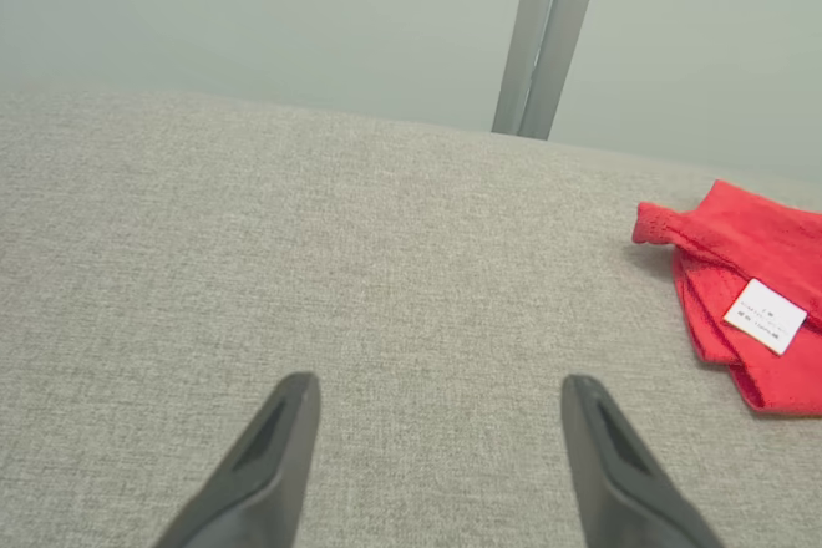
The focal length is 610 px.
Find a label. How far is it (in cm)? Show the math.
Pixel: (765, 316)
Edge pixels: (737, 298), (795, 335)
Apparent size = sqrt((795 - 737)^2 + (335 - 298)^2) = 69 px
True size ≈ 2.7 cm
Depth = focal length * true size / apparent size = 610 * 2.7 / 69 = 23.9 cm
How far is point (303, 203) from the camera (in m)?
0.287
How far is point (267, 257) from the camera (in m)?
0.251
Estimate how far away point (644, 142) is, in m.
0.742
